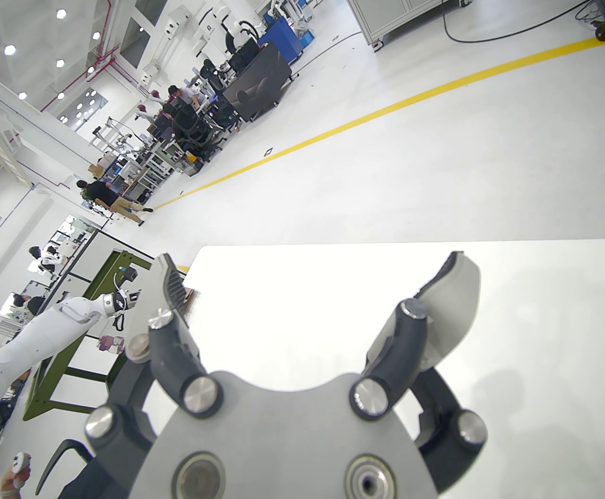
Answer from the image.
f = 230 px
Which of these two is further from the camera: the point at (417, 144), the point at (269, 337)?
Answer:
The point at (417, 144).
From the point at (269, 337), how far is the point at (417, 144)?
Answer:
Approximately 1397 mm.
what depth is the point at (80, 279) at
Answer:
Approximately 1300 mm.
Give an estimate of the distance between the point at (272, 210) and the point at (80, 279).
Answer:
Approximately 1383 mm.
